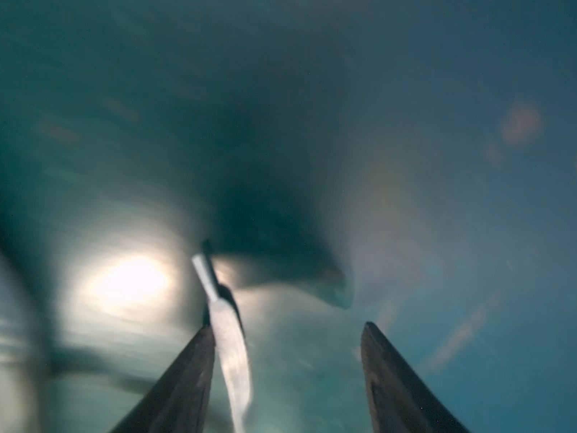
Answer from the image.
Which one is farther, camera-wise: the point at 59,21 or the point at 442,136? point at 442,136
The point at 5,275: less than 20 cm from camera? (yes/no) Yes.
In this photo, does the point at 374,380 lie less than 4 cm from the point the shot was taken from? (yes/no) No.
Which one is more in the foreground, the point at 487,322 or the point at 494,403? point at 487,322
distance from camera to the point at 206,143? Measure in centimetres. Round it. 7
